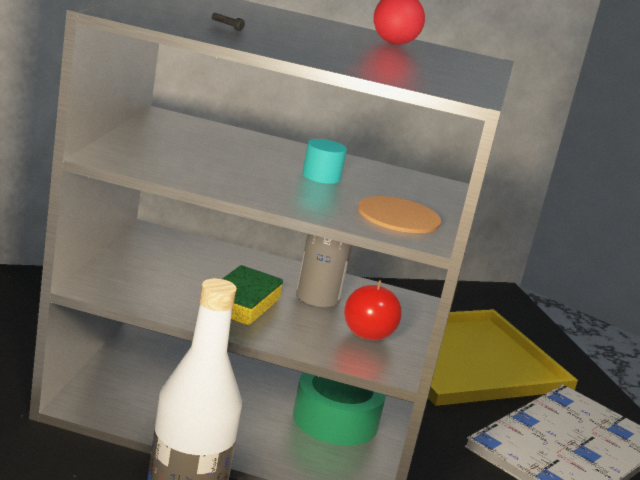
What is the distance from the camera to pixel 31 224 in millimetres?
1557

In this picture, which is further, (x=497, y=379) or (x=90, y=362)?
(x=497, y=379)

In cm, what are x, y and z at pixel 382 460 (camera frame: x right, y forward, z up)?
(7.3, 125.8, -25.9)

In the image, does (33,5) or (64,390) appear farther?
(33,5)

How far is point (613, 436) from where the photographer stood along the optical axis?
140.3 centimetres

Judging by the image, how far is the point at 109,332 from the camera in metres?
1.398

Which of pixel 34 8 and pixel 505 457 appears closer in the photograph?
pixel 505 457

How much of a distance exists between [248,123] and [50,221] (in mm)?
517

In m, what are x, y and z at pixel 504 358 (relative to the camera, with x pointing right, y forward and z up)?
(0.272, 1.578, -0.175)

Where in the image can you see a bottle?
(200, 399)

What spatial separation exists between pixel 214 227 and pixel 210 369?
2.338 feet

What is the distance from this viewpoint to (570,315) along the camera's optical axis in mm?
3487

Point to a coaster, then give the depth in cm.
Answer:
(399, 214), 112.5 cm

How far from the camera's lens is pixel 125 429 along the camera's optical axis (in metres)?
1.220

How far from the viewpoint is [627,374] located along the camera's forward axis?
10.388 ft

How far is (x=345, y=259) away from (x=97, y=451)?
1.153 ft

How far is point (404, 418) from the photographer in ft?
4.442

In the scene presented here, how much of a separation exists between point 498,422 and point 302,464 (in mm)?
299

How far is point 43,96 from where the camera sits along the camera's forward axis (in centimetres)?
148.4
